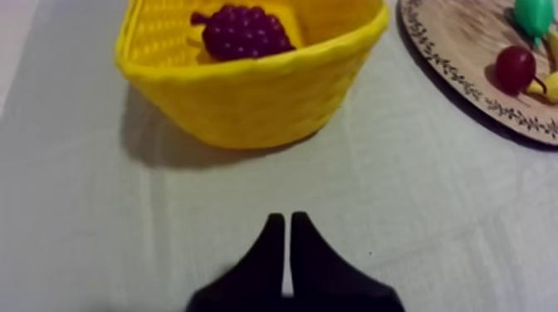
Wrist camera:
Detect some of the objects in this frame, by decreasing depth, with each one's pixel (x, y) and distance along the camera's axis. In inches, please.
decorated round plate: [462, 41]; 13.0 in
purple toy grapes: [233, 32]; 11.1 in
red toy cherry: [516, 66]; 10.4 in
yellow plastic basket: [283, 99]; 7.9 in

